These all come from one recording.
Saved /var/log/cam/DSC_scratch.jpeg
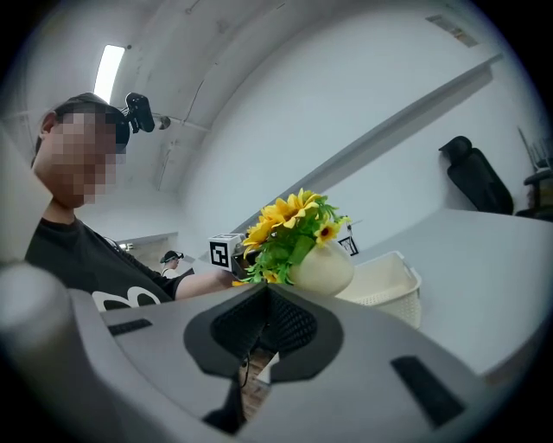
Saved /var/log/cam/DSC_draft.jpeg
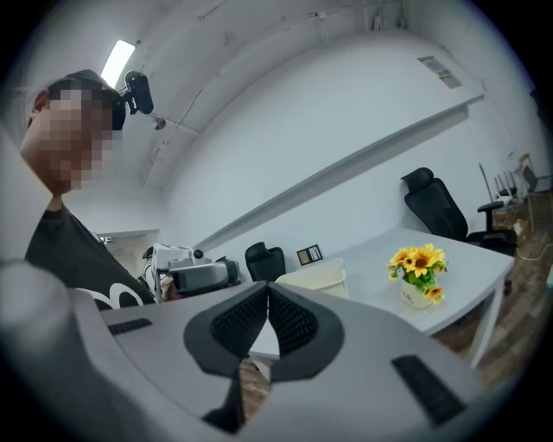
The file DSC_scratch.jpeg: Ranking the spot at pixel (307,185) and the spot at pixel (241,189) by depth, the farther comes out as the spot at pixel (241,189).
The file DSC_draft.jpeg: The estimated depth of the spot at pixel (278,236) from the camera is 1.38 m.
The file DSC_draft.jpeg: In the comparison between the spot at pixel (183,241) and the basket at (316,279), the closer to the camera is the basket at (316,279).
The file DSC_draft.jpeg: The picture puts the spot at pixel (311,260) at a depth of 1.21 m.
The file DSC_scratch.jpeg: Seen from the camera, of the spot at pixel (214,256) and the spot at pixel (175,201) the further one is the spot at pixel (175,201).
